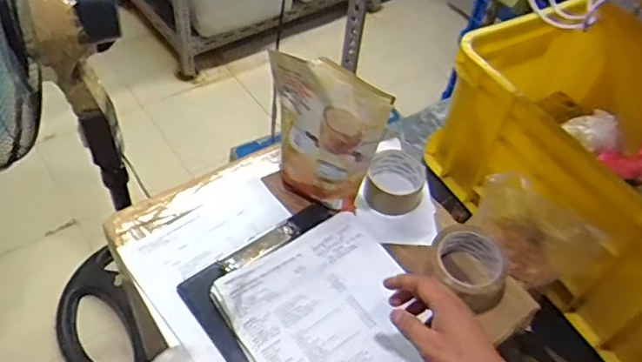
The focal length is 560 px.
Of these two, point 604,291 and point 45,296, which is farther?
point 45,296

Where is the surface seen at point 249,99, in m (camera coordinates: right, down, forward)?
(-0.303, -0.344, 2.374)

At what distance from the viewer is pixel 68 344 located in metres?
1.514

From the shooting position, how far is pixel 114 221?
77.0cm

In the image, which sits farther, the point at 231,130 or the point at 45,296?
the point at 231,130

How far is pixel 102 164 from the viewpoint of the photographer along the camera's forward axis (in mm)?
1104

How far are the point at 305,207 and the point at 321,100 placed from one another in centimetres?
18.0

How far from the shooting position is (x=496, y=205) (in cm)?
83.3

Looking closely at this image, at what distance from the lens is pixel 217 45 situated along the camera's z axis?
7.568 feet

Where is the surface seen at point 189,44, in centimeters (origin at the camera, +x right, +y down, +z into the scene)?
(-53.6, -55.3, 228.3)

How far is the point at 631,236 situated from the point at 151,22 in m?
2.229

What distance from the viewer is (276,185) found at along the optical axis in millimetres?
815

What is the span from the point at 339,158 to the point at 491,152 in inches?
12.14

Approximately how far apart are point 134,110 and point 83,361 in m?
1.035

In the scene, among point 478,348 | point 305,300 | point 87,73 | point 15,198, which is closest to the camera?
point 478,348

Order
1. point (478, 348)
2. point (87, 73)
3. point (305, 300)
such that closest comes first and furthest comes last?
point (478, 348)
point (305, 300)
point (87, 73)

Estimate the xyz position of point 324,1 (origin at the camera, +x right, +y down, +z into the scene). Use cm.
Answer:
(1.8, -80.7, 252.3)

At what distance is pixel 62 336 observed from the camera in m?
1.527

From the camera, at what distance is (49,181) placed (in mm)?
1952

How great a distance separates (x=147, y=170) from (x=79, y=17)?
1.252 metres

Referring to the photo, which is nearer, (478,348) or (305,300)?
(478,348)

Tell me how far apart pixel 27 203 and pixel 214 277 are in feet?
4.858

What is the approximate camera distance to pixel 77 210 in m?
1.824
